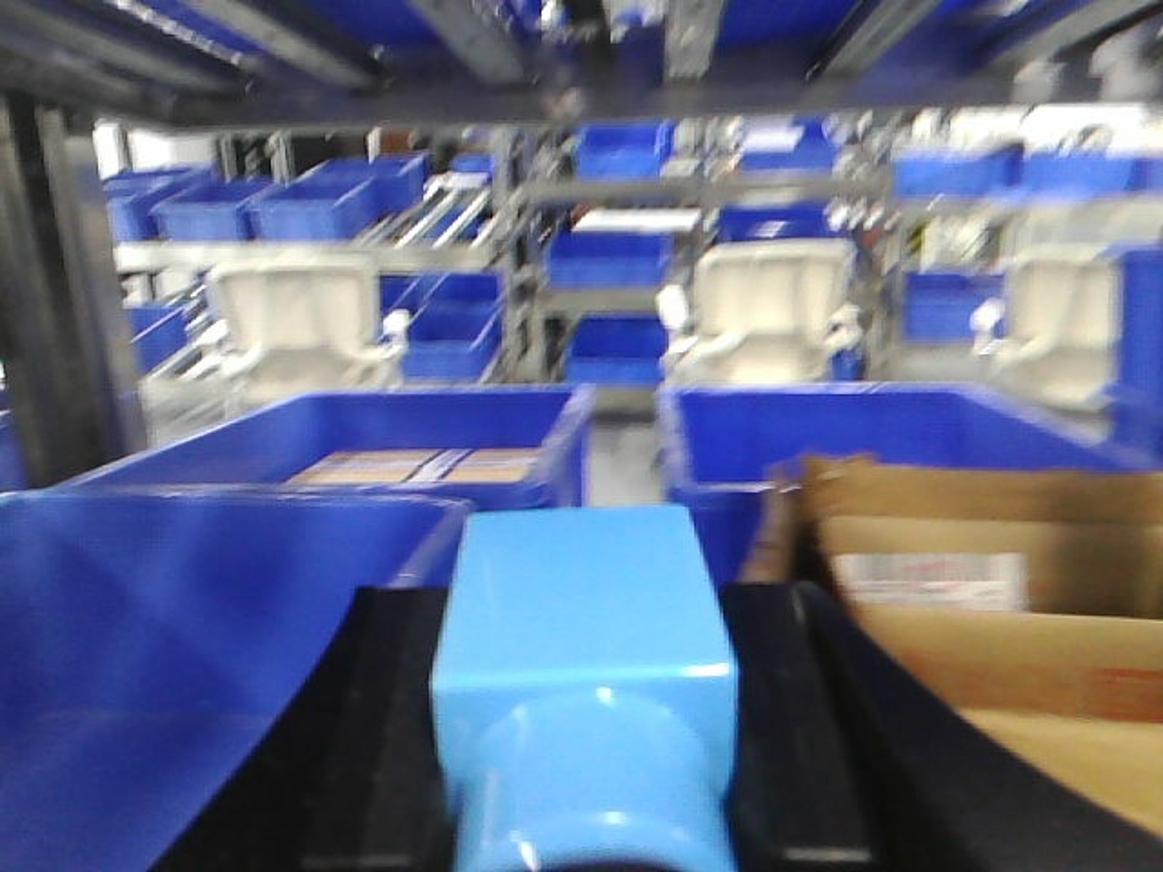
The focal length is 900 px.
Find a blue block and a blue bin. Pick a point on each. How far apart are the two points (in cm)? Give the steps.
Blue block: pixel (584, 673), depth ~ 8.5 cm
Blue bin: pixel (168, 618), depth ~ 60.3 cm
Difference in the image plane ~ 29.6 cm
Depth difference = 60.3 - 8.5 = 51.8 cm
Total distance = sqrt(difference in the image plane**2 + depth difference**2) = sqrt(29.6**2 + 51.8**2) = 59.7 cm
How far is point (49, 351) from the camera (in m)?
0.827
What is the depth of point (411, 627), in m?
0.100
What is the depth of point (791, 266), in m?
2.268
